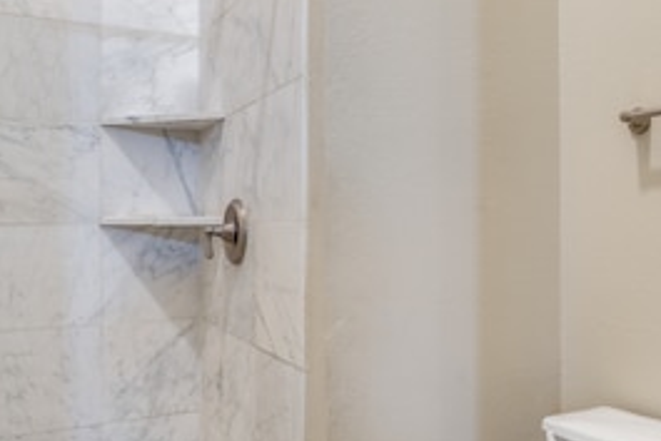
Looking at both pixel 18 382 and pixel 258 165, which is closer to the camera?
pixel 258 165

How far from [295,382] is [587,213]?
72cm

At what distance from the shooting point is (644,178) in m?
1.16

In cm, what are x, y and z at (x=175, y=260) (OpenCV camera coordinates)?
(-46, 12, 195)

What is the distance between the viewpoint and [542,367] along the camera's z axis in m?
1.33

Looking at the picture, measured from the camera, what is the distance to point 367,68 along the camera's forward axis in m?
1.18

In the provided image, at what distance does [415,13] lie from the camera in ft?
4.02

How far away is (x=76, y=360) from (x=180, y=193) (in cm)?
56

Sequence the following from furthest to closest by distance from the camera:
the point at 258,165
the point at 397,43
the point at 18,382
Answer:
the point at 18,382 > the point at 258,165 > the point at 397,43

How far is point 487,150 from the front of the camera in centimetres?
129

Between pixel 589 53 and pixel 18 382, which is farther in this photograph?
pixel 18 382

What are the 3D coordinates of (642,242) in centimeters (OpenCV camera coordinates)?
(62, 4, 116)

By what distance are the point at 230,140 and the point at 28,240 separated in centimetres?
65

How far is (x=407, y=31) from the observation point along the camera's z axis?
122 cm

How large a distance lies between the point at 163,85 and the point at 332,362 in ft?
3.82

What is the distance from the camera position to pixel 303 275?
4.05 feet

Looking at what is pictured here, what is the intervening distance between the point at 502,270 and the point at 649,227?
12.1 inches

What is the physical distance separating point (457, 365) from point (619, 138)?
0.57 meters

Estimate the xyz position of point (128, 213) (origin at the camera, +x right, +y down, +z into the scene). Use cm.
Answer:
(-59, -2, 192)

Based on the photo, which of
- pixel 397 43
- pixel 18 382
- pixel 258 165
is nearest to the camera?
pixel 397 43

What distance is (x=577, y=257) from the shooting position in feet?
4.30

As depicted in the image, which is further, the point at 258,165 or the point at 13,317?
the point at 13,317

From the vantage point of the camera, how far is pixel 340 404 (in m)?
1.15
